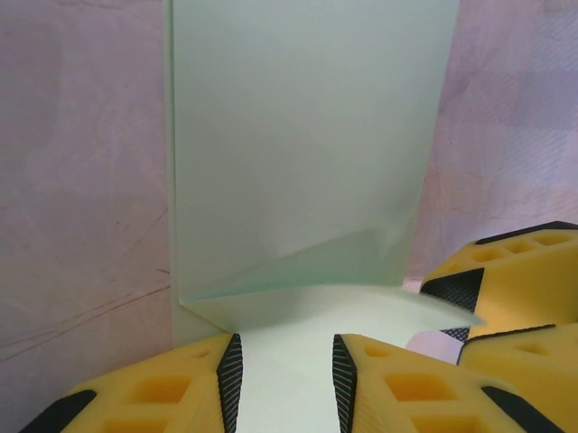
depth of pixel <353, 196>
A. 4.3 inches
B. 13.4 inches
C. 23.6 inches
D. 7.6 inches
A. 4.3 inches
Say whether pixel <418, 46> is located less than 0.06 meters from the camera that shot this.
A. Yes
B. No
B. No
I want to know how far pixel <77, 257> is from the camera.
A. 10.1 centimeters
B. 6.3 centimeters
B. 6.3 centimeters
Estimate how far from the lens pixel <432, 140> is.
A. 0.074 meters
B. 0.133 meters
B. 0.133 meters
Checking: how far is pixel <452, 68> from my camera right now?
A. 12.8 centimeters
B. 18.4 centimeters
A. 12.8 centimeters
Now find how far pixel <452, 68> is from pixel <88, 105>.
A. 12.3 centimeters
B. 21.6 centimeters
A. 12.3 centimeters
